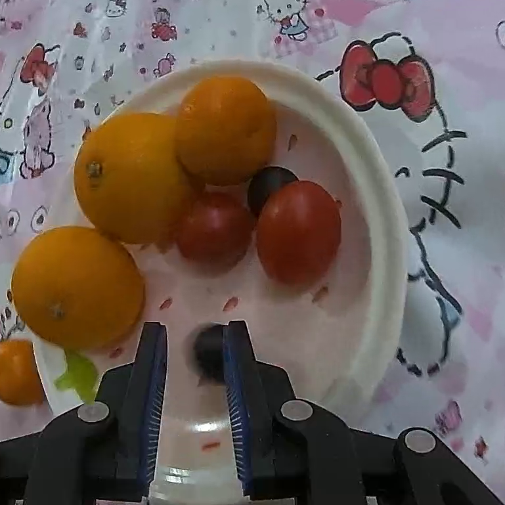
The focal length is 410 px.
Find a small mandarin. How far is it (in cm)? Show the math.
Location: (226, 129)
Edges: (226, 74), (226, 185)
Size in pixels = 185 - 74 = 111 px
Actual size ≈ 4.5 cm
Depth = focal length * actual size / size in pixels = 410 * 4.5 / 111 = 16.6 cm
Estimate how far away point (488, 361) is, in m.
0.104
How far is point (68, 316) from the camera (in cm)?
16.9
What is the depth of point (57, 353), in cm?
21.0
